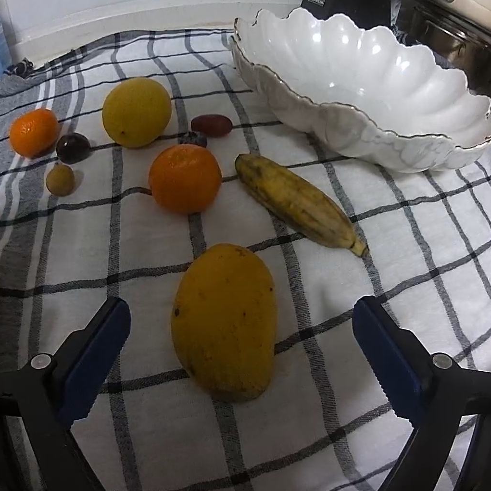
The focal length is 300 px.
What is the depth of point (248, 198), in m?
0.20
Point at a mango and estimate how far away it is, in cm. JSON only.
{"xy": [224, 308], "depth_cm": 12.2}
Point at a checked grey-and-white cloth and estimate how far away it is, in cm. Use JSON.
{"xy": [481, 263], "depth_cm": 18.0}
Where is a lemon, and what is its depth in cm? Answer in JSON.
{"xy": [139, 107], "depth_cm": 19.6}
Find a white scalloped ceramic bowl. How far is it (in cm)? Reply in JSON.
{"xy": [379, 100], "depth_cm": 30.9}
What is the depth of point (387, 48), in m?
0.32
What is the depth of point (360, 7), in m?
0.37
